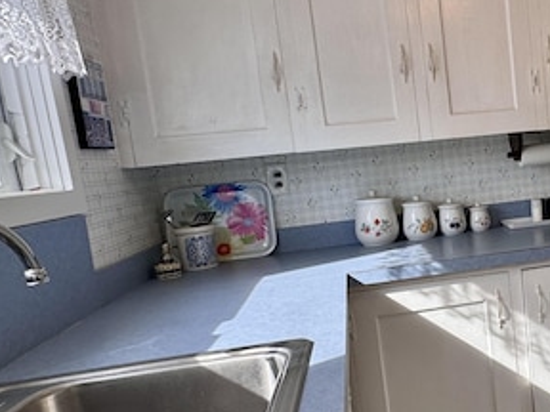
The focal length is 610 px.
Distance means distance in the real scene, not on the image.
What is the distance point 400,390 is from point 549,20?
135cm

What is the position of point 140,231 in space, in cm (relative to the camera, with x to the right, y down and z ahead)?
(-47, 10, 224)

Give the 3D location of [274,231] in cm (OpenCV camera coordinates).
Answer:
(0, 11, 238)

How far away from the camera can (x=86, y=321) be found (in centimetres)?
162

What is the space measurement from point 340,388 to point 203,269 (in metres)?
1.43

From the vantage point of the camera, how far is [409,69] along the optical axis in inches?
82.8

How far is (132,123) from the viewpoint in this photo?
209cm

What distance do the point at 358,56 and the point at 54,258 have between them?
116 cm

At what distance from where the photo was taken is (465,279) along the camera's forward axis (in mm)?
1822

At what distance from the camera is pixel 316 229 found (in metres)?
2.40

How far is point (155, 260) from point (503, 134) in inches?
54.6

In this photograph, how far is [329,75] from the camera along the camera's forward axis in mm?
2097

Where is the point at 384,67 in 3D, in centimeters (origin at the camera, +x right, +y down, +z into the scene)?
(37, -45, 210)

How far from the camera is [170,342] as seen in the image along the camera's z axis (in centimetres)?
127

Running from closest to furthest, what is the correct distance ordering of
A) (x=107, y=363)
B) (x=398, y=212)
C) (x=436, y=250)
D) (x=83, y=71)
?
(x=107, y=363) < (x=83, y=71) < (x=436, y=250) < (x=398, y=212)

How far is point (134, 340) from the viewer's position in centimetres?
133

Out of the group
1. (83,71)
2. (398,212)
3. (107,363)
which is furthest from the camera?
(398,212)

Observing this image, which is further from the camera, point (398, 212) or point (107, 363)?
point (398, 212)

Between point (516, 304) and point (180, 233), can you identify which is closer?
point (516, 304)

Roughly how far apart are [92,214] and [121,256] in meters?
0.21

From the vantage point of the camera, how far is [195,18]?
6.83 ft

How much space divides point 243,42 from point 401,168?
0.78m

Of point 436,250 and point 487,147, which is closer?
point 436,250
